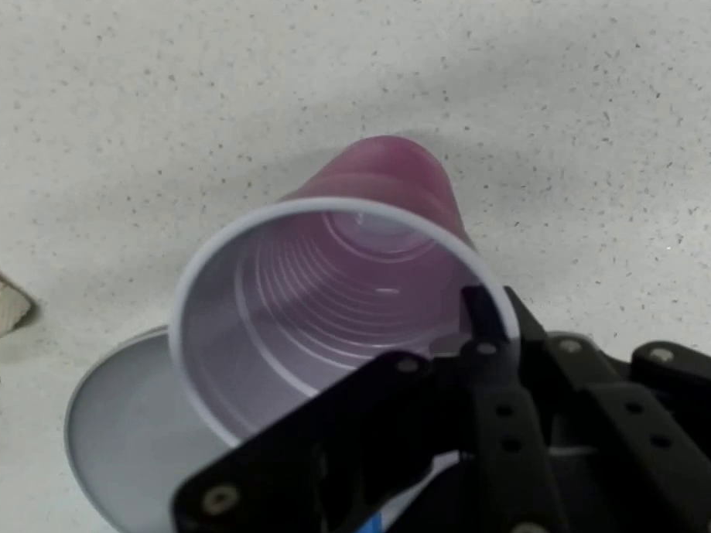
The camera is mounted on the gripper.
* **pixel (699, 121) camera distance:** 25cm
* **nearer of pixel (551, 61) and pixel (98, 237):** pixel (551, 61)
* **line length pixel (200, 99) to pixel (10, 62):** 10cm
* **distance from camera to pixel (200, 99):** 28cm
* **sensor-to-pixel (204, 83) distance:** 28cm
